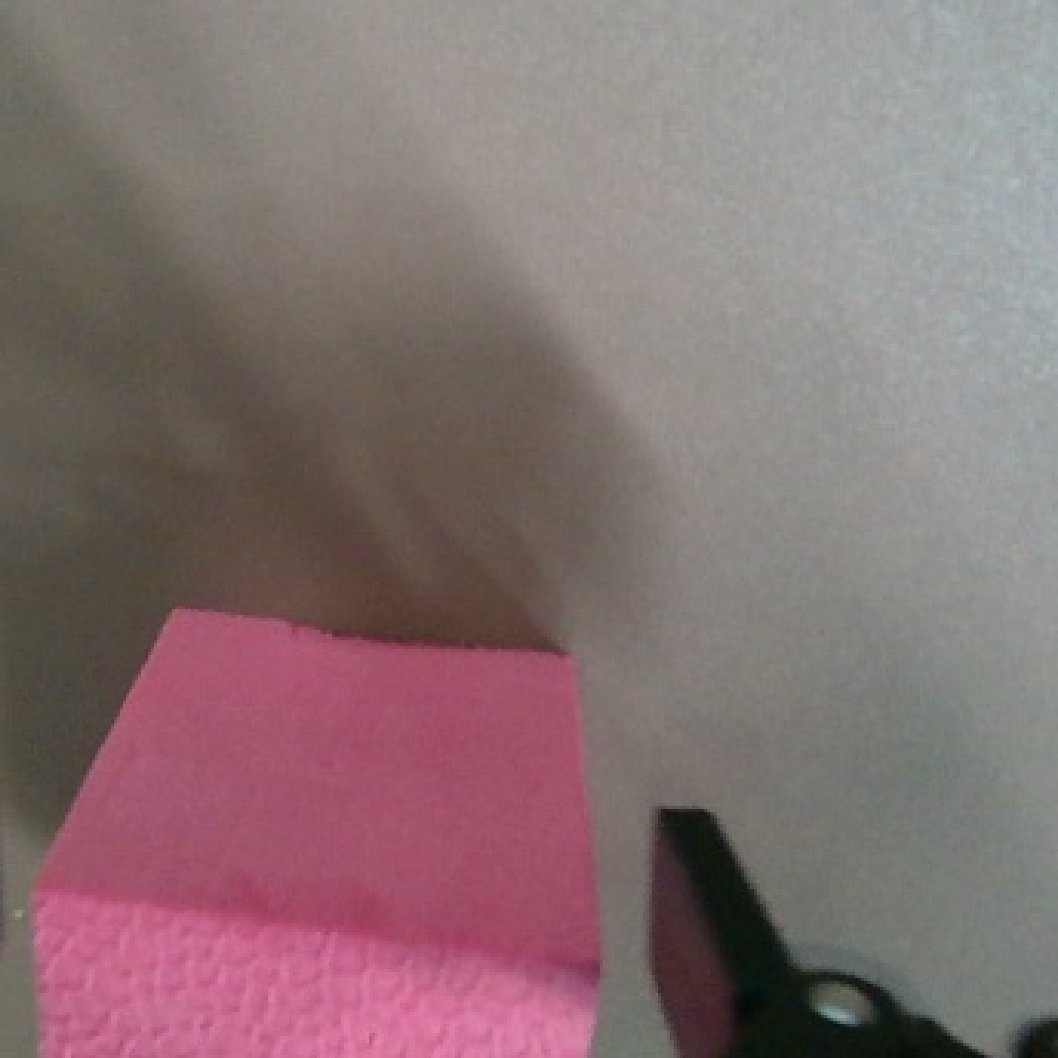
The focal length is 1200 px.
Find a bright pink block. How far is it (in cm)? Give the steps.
Position in the image: (318, 884)
Endpoints: (41, 879), (592, 879)
Span in pixels = 592 - 41 = 551 px
Actual span ≈ 6.0 cm
Distance = focal length · actual span / span in pixels = 1200 · 6.0 / 551 = 13.1 cm
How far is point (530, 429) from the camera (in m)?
0.159
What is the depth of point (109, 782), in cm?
13.9
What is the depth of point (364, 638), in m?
0.174
